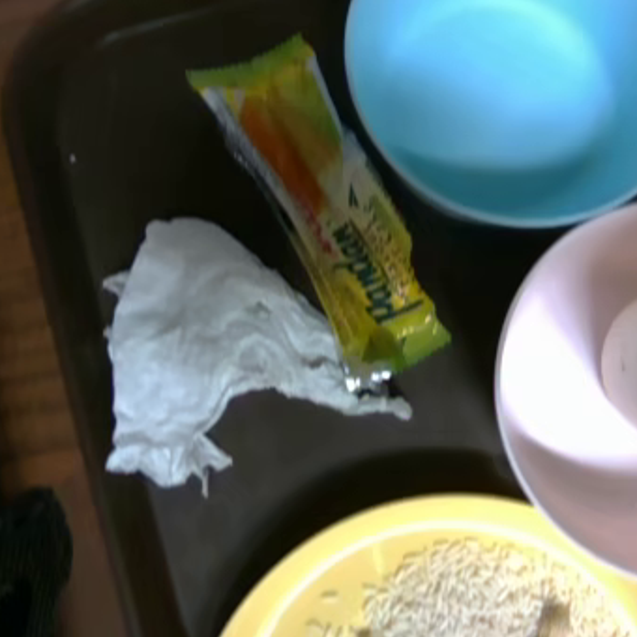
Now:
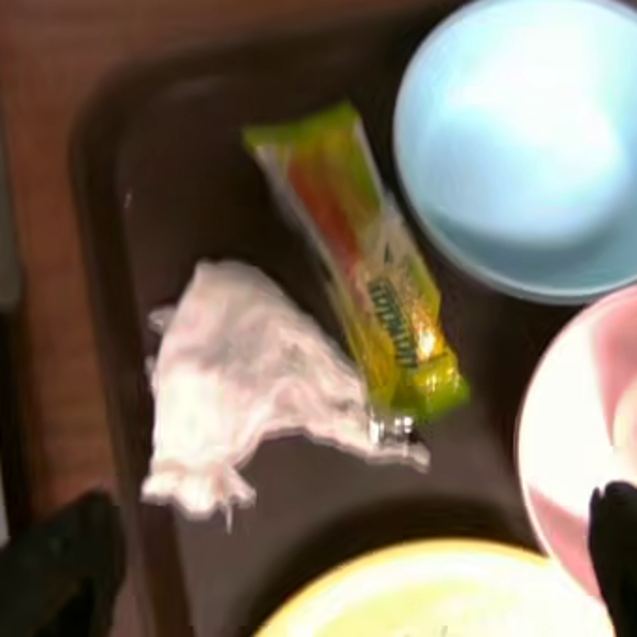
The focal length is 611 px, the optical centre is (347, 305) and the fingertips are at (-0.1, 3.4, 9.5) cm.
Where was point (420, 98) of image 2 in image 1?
[370, 23]
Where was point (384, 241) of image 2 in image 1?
[348, 183]
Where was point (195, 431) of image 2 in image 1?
[159, 401]
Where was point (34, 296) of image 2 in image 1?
out of view
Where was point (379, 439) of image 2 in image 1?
[355, 396]
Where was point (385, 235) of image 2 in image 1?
[348, 176]
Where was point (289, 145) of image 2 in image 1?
[239, 87]
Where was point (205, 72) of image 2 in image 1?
[141, 11]
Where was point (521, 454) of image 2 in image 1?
[501, 397]
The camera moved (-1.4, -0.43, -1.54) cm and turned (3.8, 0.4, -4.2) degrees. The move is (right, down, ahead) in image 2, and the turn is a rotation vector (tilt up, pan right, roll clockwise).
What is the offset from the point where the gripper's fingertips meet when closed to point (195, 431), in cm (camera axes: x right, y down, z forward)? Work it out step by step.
Match in image 1: (159, 401)
Lens distortion: small
Corrected for the turn = (159, 401) rotated by (-3.8, -0.4, 4.2) degrees = (144, 429)
Disparity in x = 144 - 195 = -51 px
Pixels from centre = 144 - 347 = -203 px
Depth = (focal length · move right - pixels from centre · move ahead) / disparity = (611 · (-1.4) - (-203) · (-1.54)) / (-51) = (-855.4 - 312.62) / (-51) = -1168.02 / (-51) = 22.9 cm
Right of the camera = (x - centre x) · depth / focal length = (195 - 347) · 22.9 / 611 = -5.7 cm
Down from the camera = (y - centre y) · depth / focal length = (431 - 305) · 22.9 / 611 = 4.7 cm
From the fingertips = (right, down, depth) - fingertips = (-5.7, 4.7, 22.9) - (-0.1, 3.4, 9.5) = (-5.6, 1.3, 13.4) cm
Between the fingers? no
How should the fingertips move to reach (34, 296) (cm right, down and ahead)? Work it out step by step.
Match in image 1: out of view, so can't triangulate
Estimated depth ≈ 25.5 cm
Right of the camera ≈ -13.2 cm
Down from the camera ≈ -0.3 cm
From the fingertips = (right, down, depth) - fingertips = (-13.2, -0.3, 25.5) - (-0.1, 3.4, 9.5) = (-13.1, -3.7, 16.0) cm
Between the fingers? no
